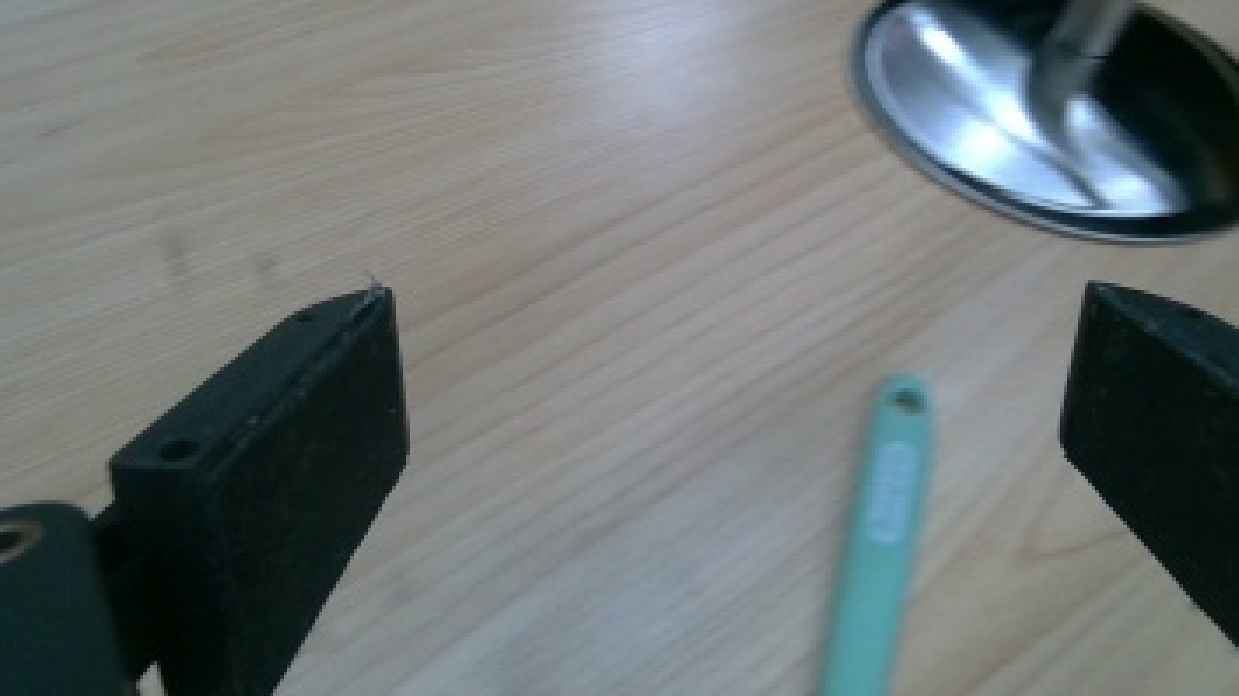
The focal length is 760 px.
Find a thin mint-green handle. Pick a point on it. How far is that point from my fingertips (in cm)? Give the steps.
Where the fingertips would meet: pixel (719, 327), depth ~ 11.4 cm
Thin mint-green handle: pixel (897, 438), depth ~ 17.3 cm
Ahead = object depth - fingertip depth = 17.3 - 11.4 = 5.9 cm
Right of the fingertips ~ 4.6 cm
Down from the fingertips ~ 3.0 cm
Total distance = sqrt(ahead**2 + right**2 + down**2) = sqrt(5.9**2 + 4.6**2 + 3.0**2) = 8.1 cm
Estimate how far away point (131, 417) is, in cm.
17.9
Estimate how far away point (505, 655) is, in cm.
14.9
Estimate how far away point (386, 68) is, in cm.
26.3
